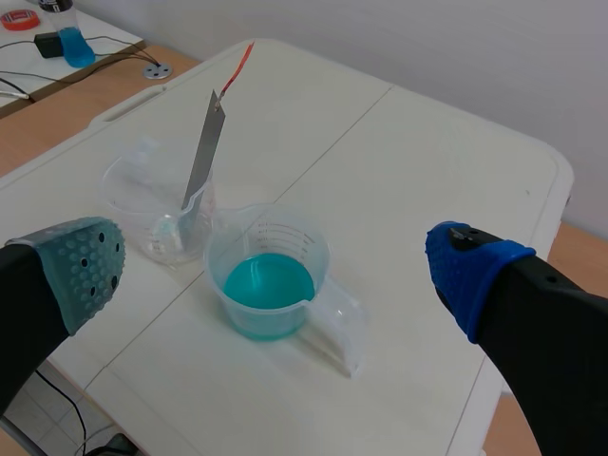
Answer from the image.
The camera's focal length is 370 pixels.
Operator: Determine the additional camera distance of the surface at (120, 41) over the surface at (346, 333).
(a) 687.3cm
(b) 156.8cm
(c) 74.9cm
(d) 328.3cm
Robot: c
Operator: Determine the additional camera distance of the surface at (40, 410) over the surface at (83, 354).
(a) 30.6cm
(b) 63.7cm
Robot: b
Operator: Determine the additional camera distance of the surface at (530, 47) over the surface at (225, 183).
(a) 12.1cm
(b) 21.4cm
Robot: a
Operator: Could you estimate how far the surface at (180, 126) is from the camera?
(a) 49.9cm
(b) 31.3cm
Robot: a
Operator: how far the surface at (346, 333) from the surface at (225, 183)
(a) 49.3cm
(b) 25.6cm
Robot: b
